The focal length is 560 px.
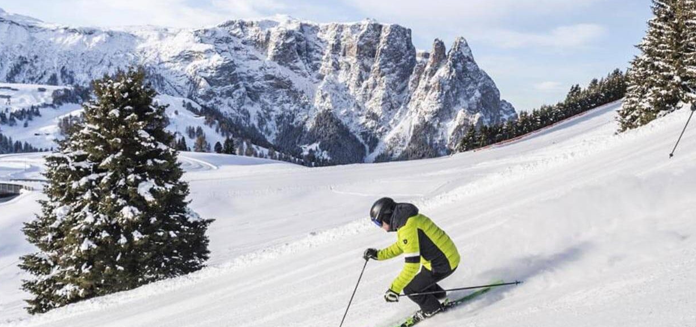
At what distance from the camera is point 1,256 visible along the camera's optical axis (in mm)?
36312

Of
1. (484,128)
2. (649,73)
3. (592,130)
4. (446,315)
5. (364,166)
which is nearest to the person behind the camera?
(446,315)

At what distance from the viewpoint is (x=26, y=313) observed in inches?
974

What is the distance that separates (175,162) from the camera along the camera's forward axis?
19.7m

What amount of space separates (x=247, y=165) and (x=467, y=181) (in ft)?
117

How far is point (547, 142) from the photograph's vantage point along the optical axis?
61.6 metres

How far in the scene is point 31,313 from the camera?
19.5 metres

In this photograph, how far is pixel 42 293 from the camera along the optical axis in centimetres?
1918

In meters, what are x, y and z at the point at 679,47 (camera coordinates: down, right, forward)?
(-6.34, 18.35, 31.68)

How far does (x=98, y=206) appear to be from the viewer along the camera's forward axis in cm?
1803

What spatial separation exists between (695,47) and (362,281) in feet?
96.5

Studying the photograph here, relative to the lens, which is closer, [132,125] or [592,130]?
[132,125]

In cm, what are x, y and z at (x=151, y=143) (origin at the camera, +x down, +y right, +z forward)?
(-65, -677, 1904)

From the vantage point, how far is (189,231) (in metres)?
19.6

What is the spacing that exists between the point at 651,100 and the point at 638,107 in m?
1.80

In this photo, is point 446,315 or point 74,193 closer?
point 446,315

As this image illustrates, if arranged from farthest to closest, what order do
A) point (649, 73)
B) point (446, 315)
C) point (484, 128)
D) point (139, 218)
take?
point (484, 128) → point (649, 73) → point (139, 218) → point (446, 315)

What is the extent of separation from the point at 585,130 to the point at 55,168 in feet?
192

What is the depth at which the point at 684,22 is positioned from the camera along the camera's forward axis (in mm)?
31419

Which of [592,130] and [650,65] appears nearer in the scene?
[650,65]

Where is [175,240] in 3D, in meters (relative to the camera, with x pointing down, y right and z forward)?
(2.65, -5.93, 18.79)

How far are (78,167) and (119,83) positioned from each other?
321 cm

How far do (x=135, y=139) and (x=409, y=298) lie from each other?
13849mm
